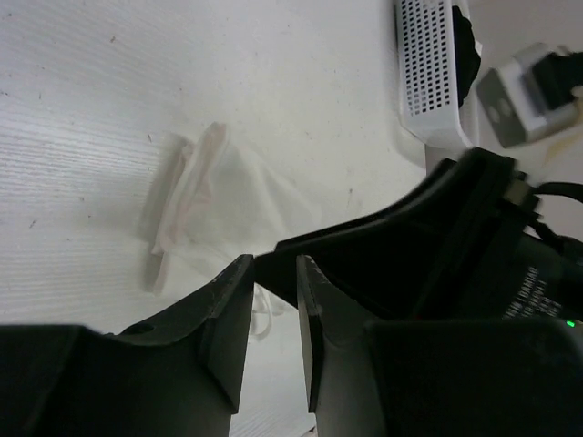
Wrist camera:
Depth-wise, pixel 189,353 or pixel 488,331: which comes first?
Pixel 488,331.
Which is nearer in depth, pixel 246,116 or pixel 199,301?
Pixel 199,301.
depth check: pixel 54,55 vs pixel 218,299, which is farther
Pixel 54,55.
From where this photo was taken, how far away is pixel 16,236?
About 0.181 m.
